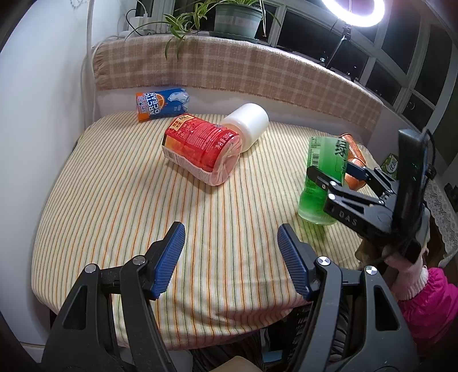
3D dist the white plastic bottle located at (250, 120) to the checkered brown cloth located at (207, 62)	19.2 centimeters
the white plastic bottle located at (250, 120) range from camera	29.3 centimeters
